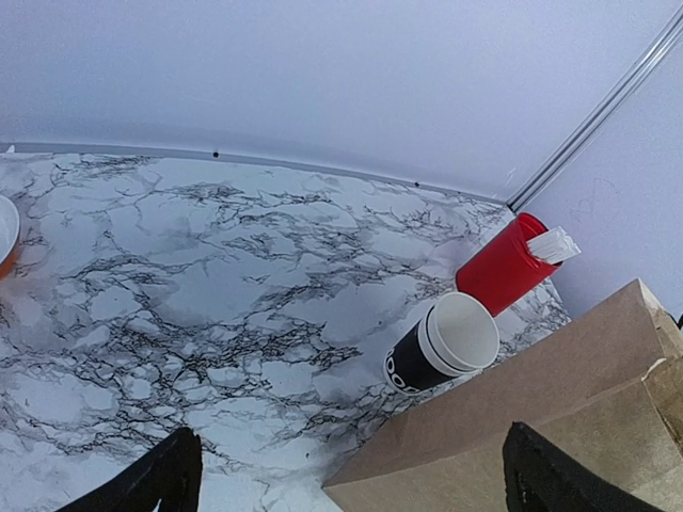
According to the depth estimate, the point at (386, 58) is 48 centimeters from the camera.
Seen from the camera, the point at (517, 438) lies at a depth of 8 centimeters.
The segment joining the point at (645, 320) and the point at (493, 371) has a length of 13 centimeters.
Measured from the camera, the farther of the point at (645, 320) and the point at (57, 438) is the point at (57, 438).
